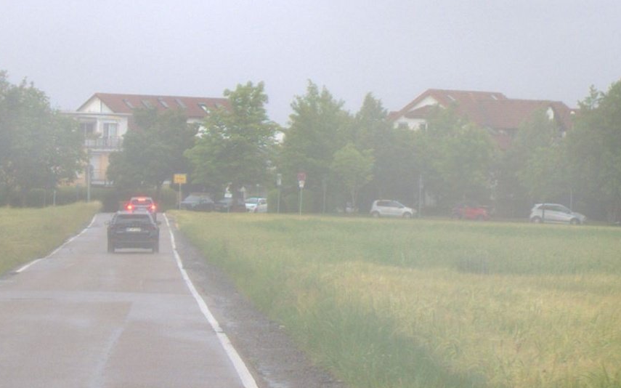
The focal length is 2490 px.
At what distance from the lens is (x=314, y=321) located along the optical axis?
100ft

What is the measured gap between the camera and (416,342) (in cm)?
2213

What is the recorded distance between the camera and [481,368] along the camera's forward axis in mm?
18680

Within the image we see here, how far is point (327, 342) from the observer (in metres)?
27.6

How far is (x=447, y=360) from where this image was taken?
20.2m

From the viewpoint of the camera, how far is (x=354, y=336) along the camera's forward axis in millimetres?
24581

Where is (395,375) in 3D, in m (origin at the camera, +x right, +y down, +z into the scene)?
(0.69, 1.45, 20.13)

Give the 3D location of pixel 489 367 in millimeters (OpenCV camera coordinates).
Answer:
(1265, 1219, 17692)

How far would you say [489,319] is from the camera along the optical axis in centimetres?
2214

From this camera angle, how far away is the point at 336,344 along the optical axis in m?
26.0

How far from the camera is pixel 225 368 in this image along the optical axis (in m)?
23.6

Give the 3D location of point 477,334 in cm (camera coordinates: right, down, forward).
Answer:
(133, 111, 1989)
